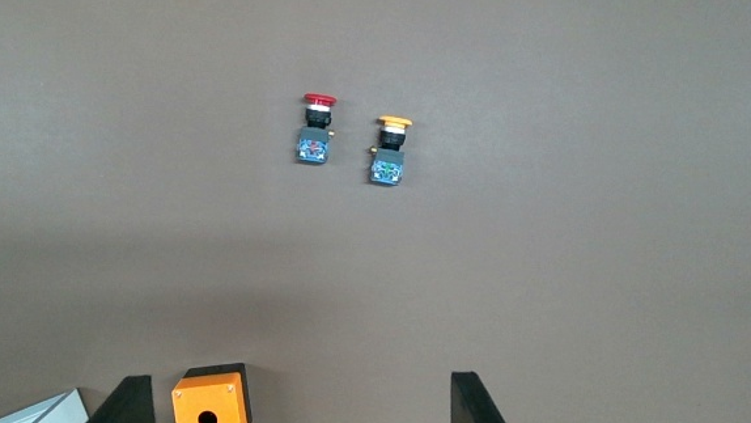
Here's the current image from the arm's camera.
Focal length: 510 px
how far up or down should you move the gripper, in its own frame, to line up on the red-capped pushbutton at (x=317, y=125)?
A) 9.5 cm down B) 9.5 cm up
B
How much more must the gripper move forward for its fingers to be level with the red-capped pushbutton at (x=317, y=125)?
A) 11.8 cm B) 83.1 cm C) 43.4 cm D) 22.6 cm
C
